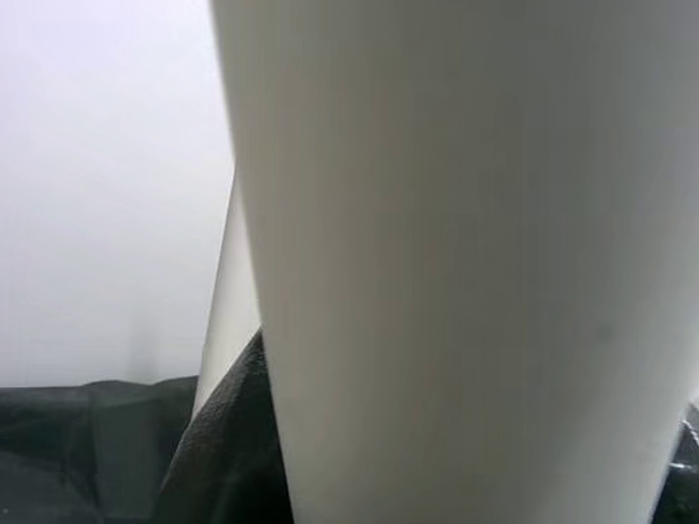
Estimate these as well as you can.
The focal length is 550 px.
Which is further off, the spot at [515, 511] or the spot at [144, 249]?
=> spot at [144, 249]
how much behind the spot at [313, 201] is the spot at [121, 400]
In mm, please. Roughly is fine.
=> 523
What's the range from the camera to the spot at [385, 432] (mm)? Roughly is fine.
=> 60
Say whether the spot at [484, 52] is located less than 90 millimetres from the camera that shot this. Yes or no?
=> Yes
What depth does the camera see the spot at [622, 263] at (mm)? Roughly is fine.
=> 51
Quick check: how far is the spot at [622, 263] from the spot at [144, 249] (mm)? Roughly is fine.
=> 566
